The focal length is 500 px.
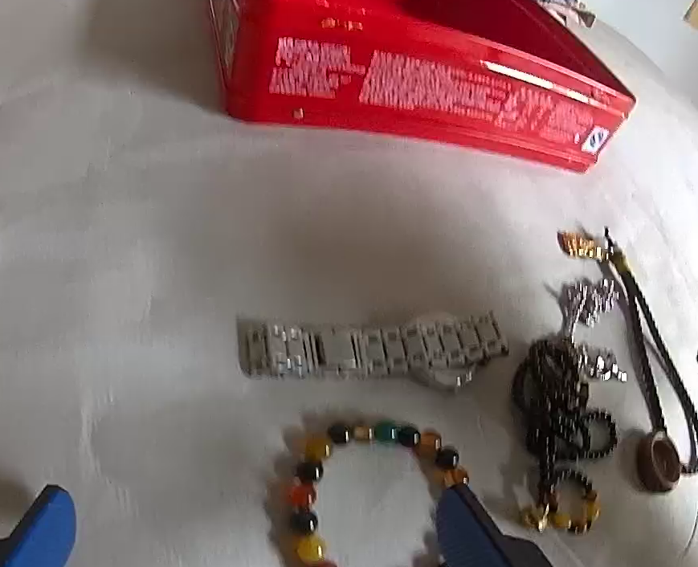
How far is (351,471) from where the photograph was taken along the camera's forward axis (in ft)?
0.470

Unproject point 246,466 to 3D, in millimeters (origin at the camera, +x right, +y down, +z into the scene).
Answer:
(-29, 53, 134)

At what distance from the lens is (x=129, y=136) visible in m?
0.200

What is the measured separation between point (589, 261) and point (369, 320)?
0.150m

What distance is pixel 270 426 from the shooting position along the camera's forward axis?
0.470 feet

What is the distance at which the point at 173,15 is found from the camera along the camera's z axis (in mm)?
284

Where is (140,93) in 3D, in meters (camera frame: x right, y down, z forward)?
(-0.100, -0.100, 0.221)

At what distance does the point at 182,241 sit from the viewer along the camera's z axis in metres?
0.174

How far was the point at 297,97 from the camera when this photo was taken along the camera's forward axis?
22.3 cm

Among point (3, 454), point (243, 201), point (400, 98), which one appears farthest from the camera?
point (400, 98)

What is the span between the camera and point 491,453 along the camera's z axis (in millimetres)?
163

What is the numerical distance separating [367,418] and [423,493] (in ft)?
0.101

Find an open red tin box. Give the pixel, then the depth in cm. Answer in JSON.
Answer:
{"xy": [415, 67], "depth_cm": 22.2}

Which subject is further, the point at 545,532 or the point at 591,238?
the point at 591,238

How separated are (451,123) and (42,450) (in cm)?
24.3

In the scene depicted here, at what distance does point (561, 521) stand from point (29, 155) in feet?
0.852

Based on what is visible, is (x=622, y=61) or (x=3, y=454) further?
(x=622, y=61)

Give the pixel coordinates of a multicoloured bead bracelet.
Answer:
(302, 534)

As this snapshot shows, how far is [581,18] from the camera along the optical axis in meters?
0.564

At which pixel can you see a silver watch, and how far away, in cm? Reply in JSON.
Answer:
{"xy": [374, 348], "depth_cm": 17.1}
